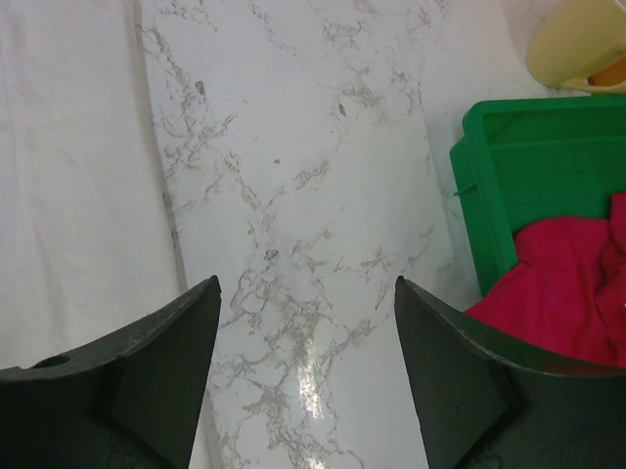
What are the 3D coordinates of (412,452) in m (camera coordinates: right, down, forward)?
(0.080, 0.172, 0.300)

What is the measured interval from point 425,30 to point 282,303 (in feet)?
1.019

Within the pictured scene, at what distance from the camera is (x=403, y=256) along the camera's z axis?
13.10 inches

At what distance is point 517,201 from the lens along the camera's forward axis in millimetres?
359

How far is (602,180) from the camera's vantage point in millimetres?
379

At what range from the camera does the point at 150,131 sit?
1.055 ft

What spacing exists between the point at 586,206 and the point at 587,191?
0.016m

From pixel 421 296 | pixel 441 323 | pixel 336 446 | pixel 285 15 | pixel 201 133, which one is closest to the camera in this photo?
pixel 441 323

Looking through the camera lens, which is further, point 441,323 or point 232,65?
point 232,65

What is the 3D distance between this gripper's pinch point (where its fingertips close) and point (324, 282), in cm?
17.0

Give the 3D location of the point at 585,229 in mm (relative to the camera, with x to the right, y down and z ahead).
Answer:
(254, -6, 350)

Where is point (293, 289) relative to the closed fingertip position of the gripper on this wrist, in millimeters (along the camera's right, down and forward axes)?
(-12, 24, 163)

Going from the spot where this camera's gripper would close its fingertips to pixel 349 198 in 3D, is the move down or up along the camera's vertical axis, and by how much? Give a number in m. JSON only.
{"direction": "up", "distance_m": 0.053}

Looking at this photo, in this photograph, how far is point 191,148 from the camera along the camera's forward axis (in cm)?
32.4

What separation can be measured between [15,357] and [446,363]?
30.6cm

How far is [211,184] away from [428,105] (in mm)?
220

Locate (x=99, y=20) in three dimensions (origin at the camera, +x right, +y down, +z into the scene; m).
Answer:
(-0.188, -0.192, 0.335)

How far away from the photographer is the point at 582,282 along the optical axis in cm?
32.7

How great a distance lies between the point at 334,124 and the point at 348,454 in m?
0.277

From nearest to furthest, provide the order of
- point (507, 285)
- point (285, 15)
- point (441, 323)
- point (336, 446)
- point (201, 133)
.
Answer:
point (441, 323), point (507, 285), point (336, 446), point (201, 133), point (285, 15)

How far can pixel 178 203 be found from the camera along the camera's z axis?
0.313m

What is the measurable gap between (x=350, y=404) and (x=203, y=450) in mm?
115

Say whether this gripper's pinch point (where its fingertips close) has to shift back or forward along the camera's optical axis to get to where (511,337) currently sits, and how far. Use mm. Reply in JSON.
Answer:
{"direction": "back", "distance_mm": 59}

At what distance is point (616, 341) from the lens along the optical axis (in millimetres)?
309

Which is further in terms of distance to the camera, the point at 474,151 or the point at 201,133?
the point at 201,133

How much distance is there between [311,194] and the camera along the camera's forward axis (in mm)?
332
